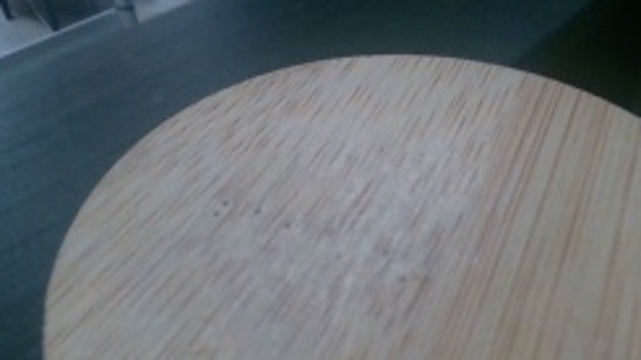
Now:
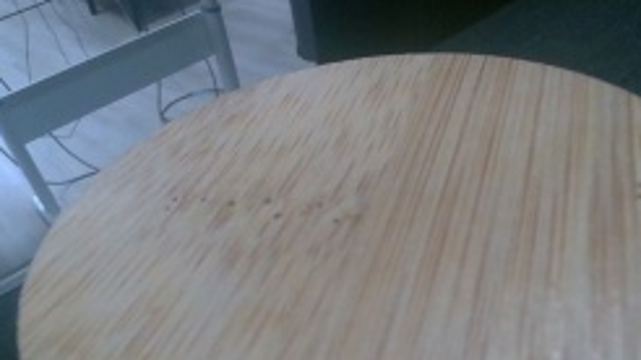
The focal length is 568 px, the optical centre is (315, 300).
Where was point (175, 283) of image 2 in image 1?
moved
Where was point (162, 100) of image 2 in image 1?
hidden
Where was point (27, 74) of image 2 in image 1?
out of view
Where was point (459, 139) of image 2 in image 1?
moved
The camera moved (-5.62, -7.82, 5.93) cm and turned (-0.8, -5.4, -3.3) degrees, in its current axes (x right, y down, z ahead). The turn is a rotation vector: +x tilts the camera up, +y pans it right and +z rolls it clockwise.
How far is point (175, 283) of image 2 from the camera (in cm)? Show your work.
In image 1: it moved, so can't triangulate
Depth by eye ≈ 4.7 cm
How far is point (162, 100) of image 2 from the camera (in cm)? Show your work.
In image 1: hidden, so can't triangulate
Depth by eye ≈ 226.1 cm
